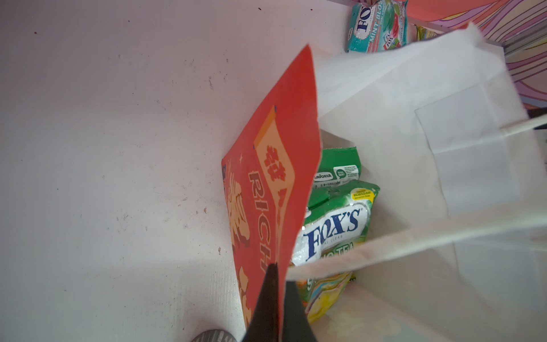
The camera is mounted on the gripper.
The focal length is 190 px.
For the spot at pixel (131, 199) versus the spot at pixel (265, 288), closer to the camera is the spot at pixel (265, 288).
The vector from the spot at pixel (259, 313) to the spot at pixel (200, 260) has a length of 270 millimetres.
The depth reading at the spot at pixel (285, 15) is 379 millimetres.
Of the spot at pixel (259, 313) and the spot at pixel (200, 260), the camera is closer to the spot at pixel (259, 313).
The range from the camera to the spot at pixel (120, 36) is 301 millimetres.
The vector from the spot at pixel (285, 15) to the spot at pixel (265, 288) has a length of 446 millimetres.
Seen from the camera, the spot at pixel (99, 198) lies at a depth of 272 millimetres.
